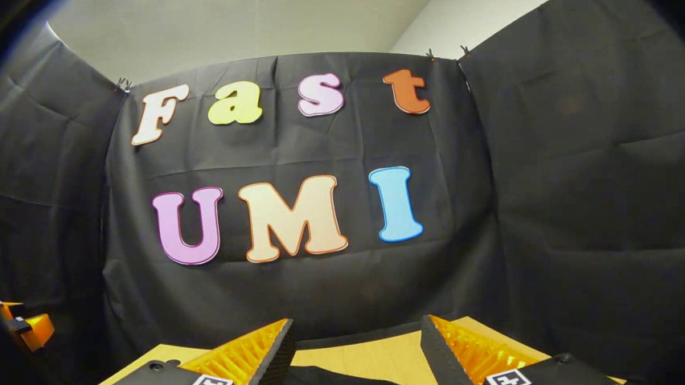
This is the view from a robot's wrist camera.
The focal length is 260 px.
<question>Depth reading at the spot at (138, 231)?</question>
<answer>0.791 m.</answer>
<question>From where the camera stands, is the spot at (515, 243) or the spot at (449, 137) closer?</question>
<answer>The spot at (515, 243).</answer>
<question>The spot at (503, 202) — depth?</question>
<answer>0.981 m.</answer>
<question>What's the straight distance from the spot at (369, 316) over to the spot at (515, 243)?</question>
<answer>0.686 m.</answer>
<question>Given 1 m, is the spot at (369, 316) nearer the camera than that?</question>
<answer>Yes.</answer>
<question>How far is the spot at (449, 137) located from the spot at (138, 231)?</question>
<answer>1.352 m.</answer>
